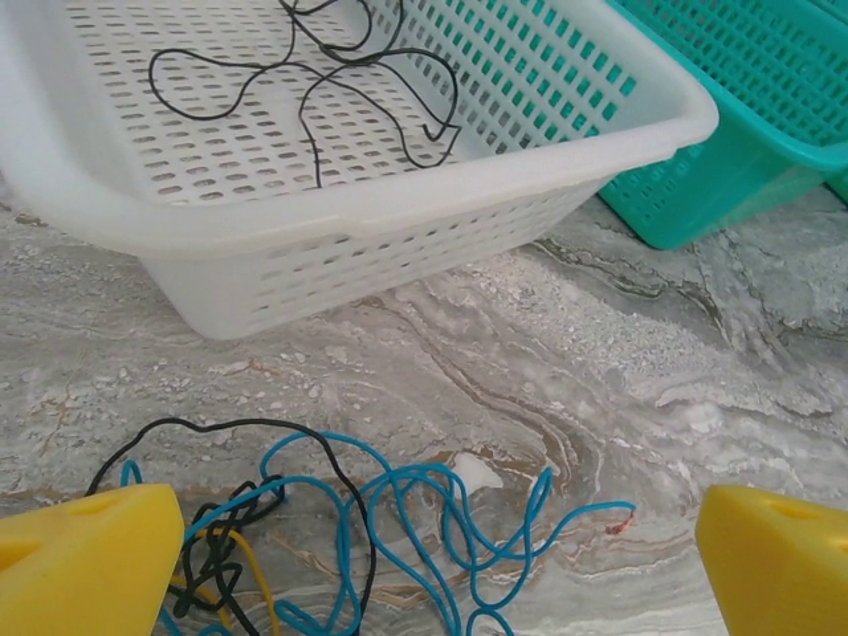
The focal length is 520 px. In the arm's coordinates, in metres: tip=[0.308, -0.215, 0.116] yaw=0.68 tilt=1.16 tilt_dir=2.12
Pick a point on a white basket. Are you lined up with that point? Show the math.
White basket: at (252, 251)
Where the gripper would land if lowered straight down: (349, 614)
Gap right in the picture ≈ -0.043 m
Gap up in the picture ≈ 0.053 m
Picture right, in the arm's axes = (cos(yaw), sin(yaw)) = (cos(0.68), sin(0.68)) = (0.778, 0.629)
Picture up, in the arm's axes = (-sin(yaw), cos(yaw)) = (-0.629, 0.778)
Move = gap right × picture right + gap up × picture up = -0.043 × (0.778, 0.629) + 0.053 × (-0.629, 0.778) = (-0.067, 0.014) m
Goal = tip + move = (0.308, -0.215) + (-0.067, 0.014) = (0.241, -0.201) m
Distance to move = √((-0.067)² + 0.014²) = 0.068 m
Lined up (within 0.02 m)? 0.068 ≥ 0.02, so no
